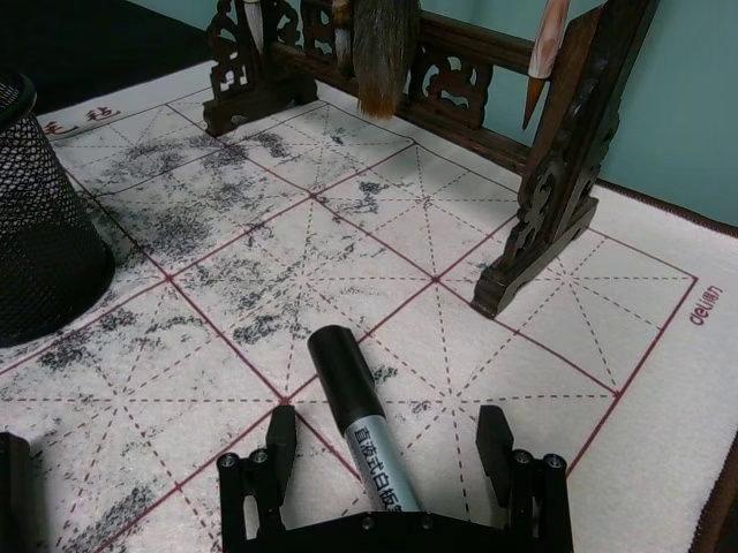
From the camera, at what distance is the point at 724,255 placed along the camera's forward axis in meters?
0.258

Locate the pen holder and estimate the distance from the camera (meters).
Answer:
[36, 237], 0.198 meters

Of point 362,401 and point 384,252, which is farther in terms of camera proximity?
point 384,252

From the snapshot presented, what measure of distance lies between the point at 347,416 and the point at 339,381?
0.015 metres

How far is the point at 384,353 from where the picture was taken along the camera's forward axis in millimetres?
212

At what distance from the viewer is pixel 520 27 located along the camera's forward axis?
30.9 cm

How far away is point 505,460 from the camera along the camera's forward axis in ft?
0.457

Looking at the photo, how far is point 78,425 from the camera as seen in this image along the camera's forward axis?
18.6 centimetres

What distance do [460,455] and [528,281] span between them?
107mm

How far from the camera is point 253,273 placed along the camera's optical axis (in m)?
0.248

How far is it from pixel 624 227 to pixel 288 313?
0.208 meters

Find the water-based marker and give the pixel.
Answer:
(361, 419)

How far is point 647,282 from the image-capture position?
243mm

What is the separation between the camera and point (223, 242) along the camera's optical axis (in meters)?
0.265

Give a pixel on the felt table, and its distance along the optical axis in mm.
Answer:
(623, 288), 239 mm

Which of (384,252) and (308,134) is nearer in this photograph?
(384,252)

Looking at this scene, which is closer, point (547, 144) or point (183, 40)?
point (547, 144)

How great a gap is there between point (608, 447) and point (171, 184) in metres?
0.293

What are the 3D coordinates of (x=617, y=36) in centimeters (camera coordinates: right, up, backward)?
(9.2, 8.8, -16.5)

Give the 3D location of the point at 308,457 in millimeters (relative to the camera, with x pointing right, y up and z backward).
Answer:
(-22, -71, -177)
